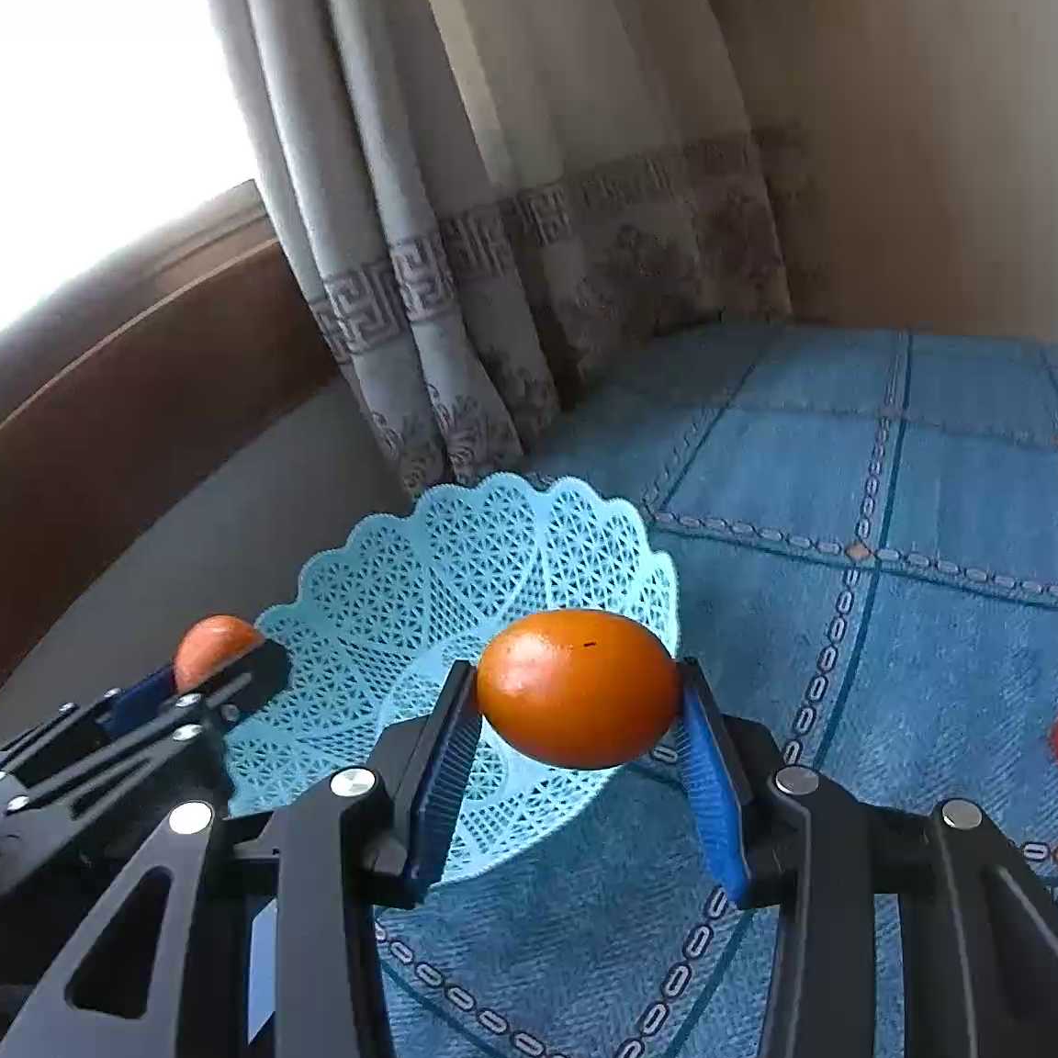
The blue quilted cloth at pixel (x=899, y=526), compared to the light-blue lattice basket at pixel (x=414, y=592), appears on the right side in the image.
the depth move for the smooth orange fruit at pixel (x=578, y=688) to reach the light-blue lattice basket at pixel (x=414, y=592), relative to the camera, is farther
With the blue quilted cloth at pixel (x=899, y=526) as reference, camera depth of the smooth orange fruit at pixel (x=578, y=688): closer.
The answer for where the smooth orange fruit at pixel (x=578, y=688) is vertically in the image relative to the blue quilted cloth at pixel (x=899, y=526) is down.
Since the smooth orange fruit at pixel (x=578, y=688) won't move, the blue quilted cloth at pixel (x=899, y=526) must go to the left in the image to meet it.
